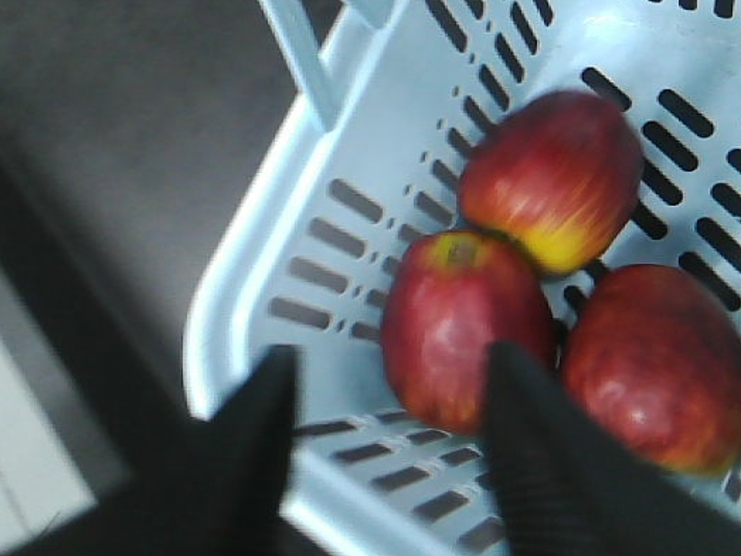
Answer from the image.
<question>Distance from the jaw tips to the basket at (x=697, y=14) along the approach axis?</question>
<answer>9.3in.</answer>
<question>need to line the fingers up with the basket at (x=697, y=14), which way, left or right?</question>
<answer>Right.</answer>
